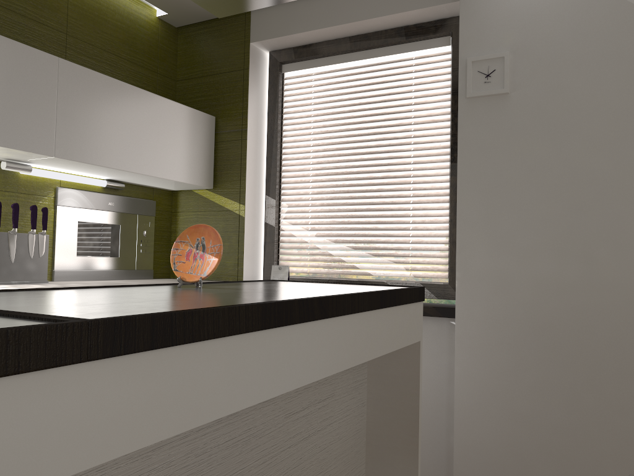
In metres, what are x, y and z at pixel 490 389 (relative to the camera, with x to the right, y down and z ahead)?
(0.75, 0.66, 2.38)

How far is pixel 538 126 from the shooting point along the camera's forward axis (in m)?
2.33

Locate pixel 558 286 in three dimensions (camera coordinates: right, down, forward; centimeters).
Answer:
(100, 20, 227)

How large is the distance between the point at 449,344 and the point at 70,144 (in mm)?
1937

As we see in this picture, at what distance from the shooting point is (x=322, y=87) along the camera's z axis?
12.4m

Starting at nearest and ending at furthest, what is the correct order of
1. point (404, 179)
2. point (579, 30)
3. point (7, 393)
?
point (7, 393), point (579, 30), point (404, 179)

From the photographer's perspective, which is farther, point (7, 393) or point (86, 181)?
point (86, 181)

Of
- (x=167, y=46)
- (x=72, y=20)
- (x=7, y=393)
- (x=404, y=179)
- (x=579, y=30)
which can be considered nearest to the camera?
(x=7, y=393)

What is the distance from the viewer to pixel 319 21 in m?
3.00

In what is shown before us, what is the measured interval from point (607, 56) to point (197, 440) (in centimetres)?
212

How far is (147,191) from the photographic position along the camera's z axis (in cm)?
325

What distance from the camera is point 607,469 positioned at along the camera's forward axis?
2.16 metres

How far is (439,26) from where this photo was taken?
9.31 feet

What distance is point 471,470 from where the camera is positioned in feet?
7.87

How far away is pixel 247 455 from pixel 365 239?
1784 mm

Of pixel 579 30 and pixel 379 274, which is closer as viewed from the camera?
pixel 579 30

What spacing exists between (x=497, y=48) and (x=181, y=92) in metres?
1.94

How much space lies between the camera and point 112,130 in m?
2.61

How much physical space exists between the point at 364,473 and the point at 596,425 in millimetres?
949

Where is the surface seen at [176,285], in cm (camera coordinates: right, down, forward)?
(-45, 15, 175)

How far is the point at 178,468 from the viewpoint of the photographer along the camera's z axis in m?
1.17

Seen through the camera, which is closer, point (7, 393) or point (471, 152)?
point (7, 393)

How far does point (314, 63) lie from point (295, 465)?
91.3 inches
